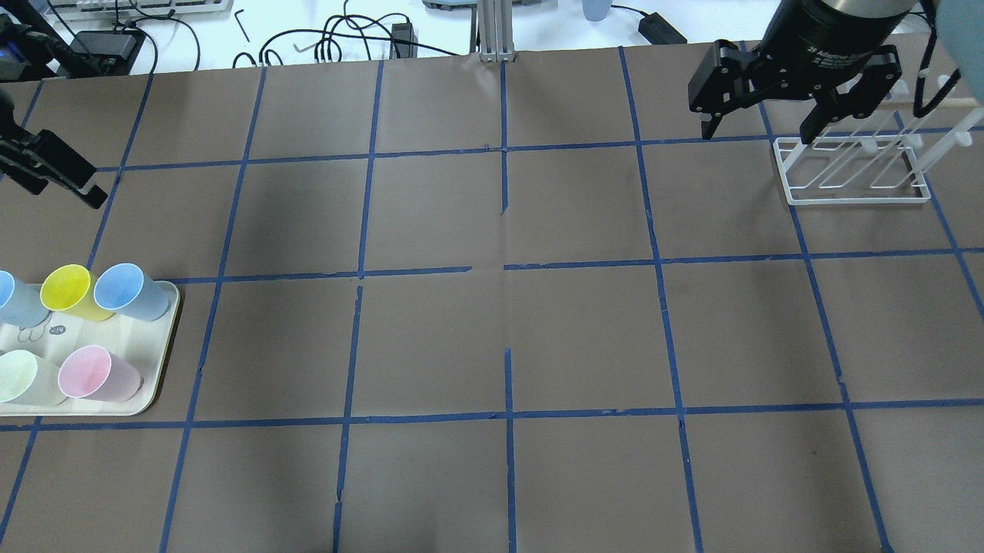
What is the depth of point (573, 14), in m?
1.220
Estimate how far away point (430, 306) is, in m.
0.865
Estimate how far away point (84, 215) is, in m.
0.979
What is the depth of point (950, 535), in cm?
69.4
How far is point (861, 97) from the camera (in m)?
0.455
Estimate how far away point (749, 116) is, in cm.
98.2
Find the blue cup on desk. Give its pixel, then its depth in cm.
(593, 10), 118.3 cm
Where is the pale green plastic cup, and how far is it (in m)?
(25, 377), 0.800 m
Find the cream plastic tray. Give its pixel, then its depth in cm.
(77, 406), 82.1 cm
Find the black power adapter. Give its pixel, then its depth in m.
(653, 28), 1.164 m
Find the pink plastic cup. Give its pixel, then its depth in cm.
(88, 372), 80.4 cm
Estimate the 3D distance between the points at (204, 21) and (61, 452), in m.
1.004
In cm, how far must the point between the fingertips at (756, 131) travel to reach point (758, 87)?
8.4
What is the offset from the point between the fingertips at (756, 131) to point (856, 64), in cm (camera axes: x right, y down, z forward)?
0.5, -1.1, -13.4
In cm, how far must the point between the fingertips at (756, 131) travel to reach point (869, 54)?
14.1
